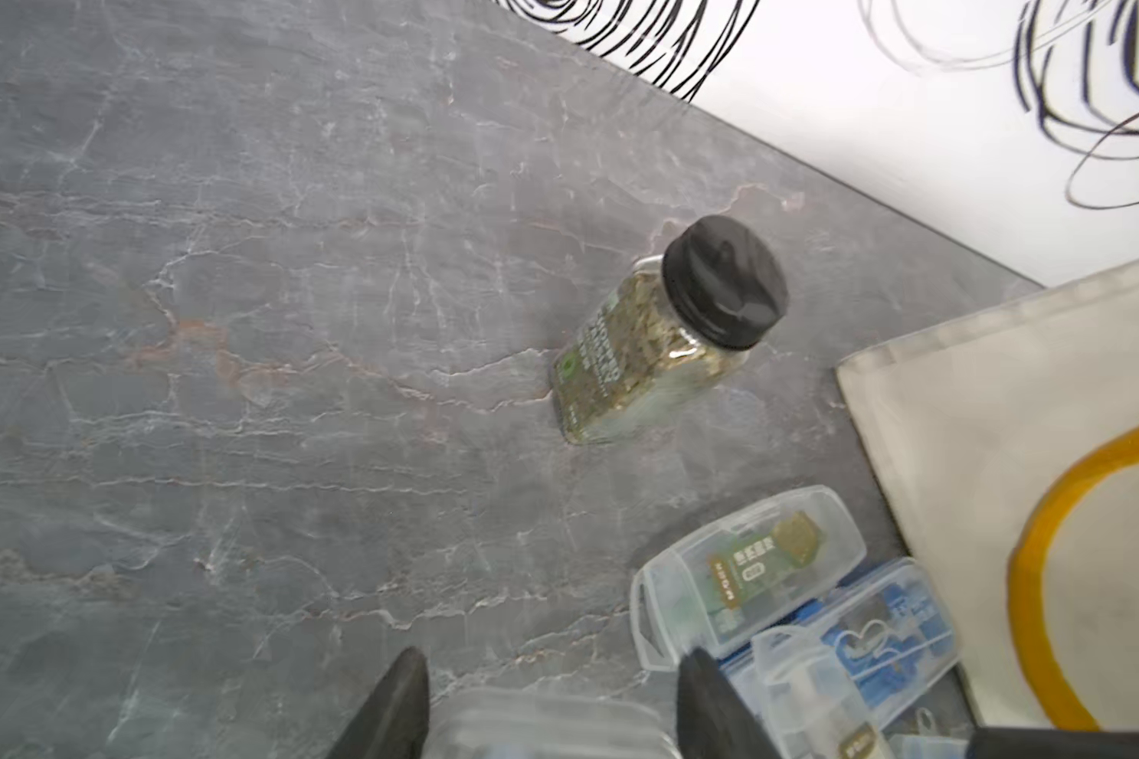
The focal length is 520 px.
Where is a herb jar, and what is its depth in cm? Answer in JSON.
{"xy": [699, 301], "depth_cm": 15.8}
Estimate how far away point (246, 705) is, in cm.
15.6
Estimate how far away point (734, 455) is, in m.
0.28
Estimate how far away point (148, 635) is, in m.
0.15
